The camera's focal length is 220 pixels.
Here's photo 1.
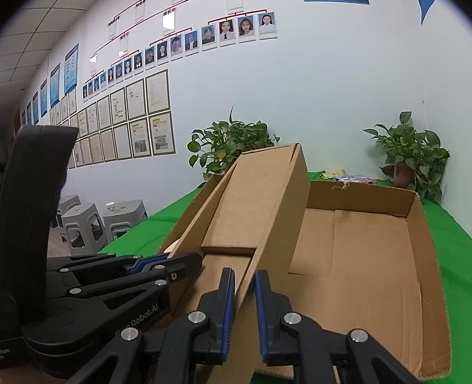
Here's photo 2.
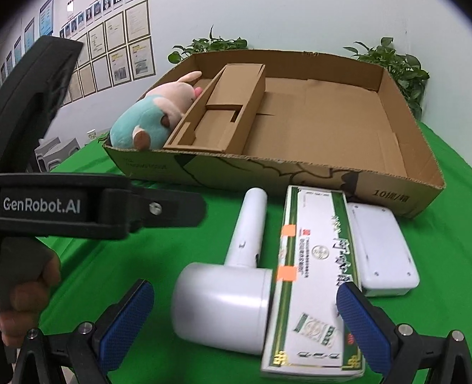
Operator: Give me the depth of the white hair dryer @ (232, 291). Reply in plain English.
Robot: 0.11m.
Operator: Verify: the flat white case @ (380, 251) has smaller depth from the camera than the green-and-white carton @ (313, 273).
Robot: No.
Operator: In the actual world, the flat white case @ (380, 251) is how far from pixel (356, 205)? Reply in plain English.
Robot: It comes to 0.06m.
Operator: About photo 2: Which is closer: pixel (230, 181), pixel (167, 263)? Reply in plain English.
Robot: It looks like pixel (167, 263) is nearer.
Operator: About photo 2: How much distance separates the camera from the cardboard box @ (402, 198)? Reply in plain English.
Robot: I'd estimate 0.19m.
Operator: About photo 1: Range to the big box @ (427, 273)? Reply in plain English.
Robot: The depth is 0.23m.
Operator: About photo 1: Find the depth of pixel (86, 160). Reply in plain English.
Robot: 2.07m, roughly.
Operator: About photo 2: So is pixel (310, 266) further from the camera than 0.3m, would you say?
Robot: No.
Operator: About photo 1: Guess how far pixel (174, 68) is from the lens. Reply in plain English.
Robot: Roughly 1.34m from the viewpoint.
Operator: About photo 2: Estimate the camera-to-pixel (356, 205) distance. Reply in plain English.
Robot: Maybe 0.21m.
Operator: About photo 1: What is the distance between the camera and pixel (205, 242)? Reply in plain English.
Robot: The depth is 0.20m.
